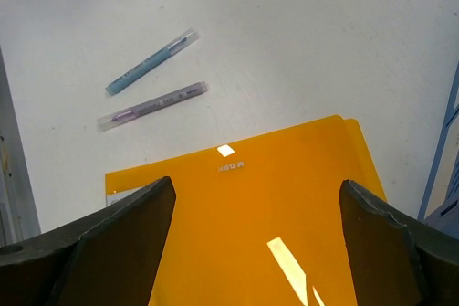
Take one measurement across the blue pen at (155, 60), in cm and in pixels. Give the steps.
Physical size ≈ 12.3 cm
Opposite edges: (108, 93), (196, 32)
Size in pixels = √((196 − 108)² + (93 − 32)²) = 107 px
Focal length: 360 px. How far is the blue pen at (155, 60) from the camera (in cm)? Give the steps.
Depth = focal length × physical size / size in pixels = 360 × 12.3 / 107 = 41.4 cm
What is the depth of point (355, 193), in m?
0.128
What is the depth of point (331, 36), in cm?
39.6
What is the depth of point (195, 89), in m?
0.385
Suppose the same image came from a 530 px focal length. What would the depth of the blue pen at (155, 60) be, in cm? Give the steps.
Depth = focal length × physical size / size in pixels = 530 × 12.3 / 107 = 60.9 cm
